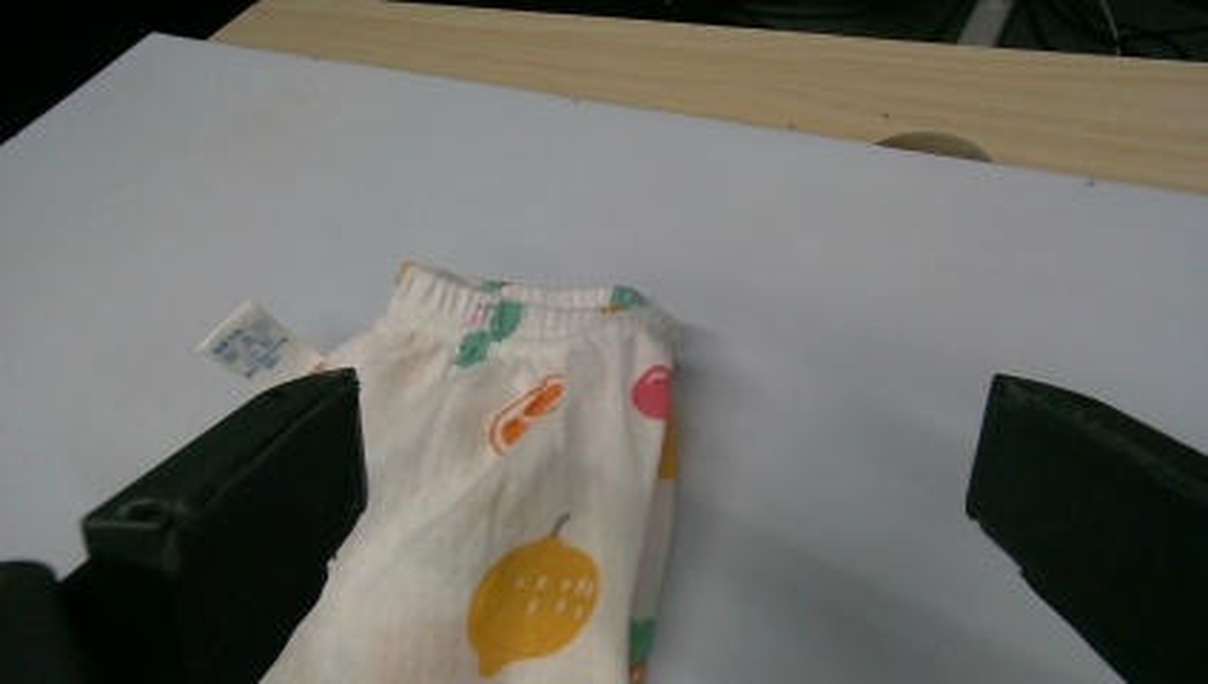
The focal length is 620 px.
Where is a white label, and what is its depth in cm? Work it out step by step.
Pixel: (257, 346)
Edge pixels: (241, 376), (282, 325)
Span in pixels = √((282 − 241)² + (376 − 325)²) = 65 px
Physical span ≈ 2.0 cm
Depth = focal length × physical span ÷ span in pixels = 620 × 2.0 ÷ 65 = 19.1 cm
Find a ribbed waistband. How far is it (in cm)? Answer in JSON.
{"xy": [519, 300], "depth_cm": 19.7}
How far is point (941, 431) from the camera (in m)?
0.158
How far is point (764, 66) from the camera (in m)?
0.299
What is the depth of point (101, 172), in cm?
36.7
